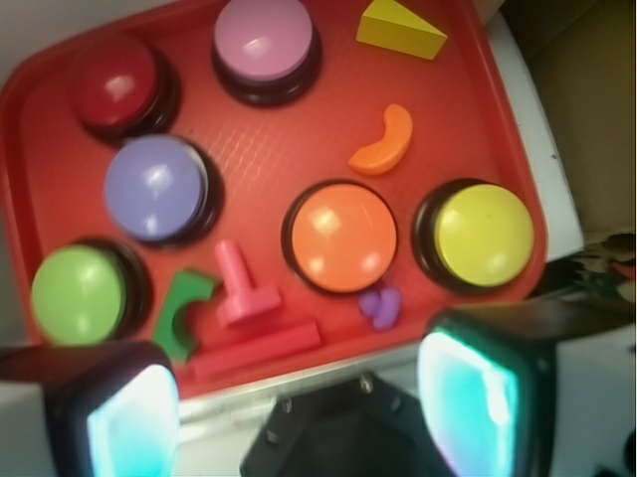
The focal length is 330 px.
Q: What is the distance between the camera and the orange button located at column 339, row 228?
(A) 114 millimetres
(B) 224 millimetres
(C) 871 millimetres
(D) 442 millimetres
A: (B)
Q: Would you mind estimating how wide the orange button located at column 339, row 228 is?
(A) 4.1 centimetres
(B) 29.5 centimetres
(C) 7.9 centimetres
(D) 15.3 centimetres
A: (C)
